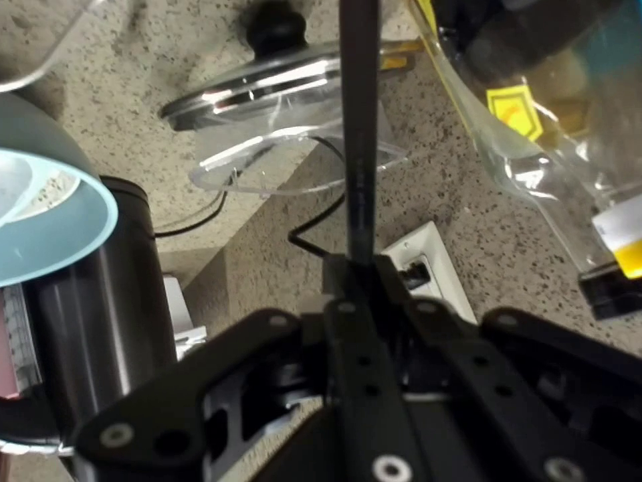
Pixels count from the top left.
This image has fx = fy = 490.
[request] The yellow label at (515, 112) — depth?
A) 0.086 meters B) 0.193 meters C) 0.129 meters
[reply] B
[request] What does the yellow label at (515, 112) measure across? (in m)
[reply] 0.016 meters
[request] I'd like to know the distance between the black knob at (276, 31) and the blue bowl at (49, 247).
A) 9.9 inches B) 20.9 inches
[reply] A
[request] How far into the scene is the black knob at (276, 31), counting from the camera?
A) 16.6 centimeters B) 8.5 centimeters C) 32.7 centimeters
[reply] C
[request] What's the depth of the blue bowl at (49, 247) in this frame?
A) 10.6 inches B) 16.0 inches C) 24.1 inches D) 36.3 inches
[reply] B
